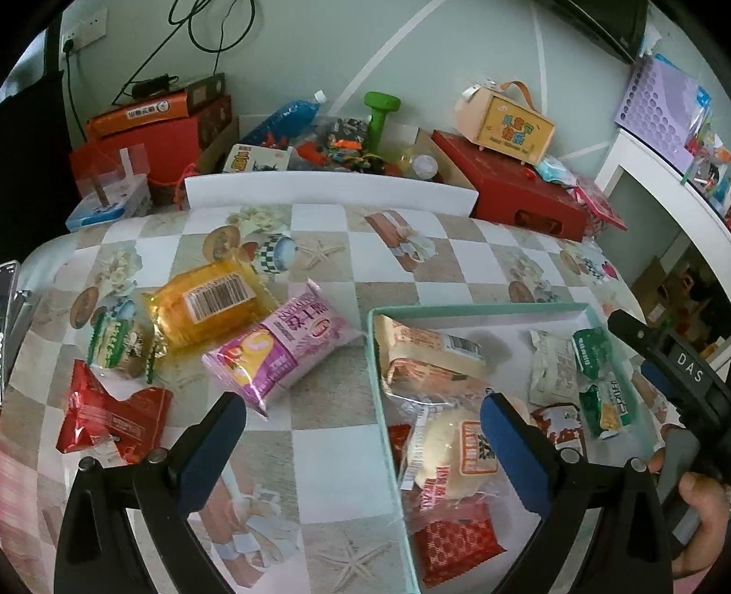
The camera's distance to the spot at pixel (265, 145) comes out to 44 cm.
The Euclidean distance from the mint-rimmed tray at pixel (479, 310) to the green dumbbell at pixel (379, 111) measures 46 cm.
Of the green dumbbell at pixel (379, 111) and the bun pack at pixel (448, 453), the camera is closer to the bun pack.
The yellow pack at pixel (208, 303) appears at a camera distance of 18 cm.
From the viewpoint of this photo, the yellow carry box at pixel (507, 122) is 47 cm away.
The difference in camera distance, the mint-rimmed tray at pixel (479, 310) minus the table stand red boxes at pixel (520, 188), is -19 cm.
